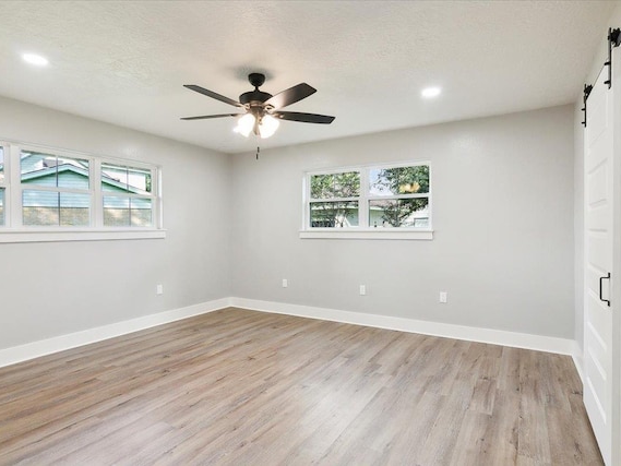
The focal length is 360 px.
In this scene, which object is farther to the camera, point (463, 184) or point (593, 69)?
point (463, 184)

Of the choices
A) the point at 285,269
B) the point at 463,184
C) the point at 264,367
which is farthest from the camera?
the point at 285,269

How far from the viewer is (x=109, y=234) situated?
14.4ft

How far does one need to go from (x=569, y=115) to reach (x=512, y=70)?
53.8 inches

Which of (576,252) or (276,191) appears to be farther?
(276,191)

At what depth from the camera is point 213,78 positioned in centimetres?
307

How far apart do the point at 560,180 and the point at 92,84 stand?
470 cm

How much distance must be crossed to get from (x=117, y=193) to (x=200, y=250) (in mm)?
1522

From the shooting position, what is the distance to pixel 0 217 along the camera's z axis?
354cm

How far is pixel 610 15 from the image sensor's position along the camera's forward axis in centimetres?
219

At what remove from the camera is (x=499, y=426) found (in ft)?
8.06

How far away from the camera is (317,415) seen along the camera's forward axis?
101 inches

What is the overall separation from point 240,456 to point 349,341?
238 centimetres

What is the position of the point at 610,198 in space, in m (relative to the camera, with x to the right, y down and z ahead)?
(1.55, -0.18, 1.91)

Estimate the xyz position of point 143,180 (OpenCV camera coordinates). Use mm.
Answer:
(-2306, -721, 4946)

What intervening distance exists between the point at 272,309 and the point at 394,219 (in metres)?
2.42

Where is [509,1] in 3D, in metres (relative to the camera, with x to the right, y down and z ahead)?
(1.12, -1.31, 2.08)

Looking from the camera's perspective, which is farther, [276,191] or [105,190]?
[276,191]

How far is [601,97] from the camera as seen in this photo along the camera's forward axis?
2188 mm

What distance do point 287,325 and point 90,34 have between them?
3844 millimetres

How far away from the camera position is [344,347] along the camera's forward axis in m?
4.06

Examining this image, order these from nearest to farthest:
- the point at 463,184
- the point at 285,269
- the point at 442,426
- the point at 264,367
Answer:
1. the point at 442,426
2. the point at 264,367
3. the point at 463,184
4. the point at 285,269

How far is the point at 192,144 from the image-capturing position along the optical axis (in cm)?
548
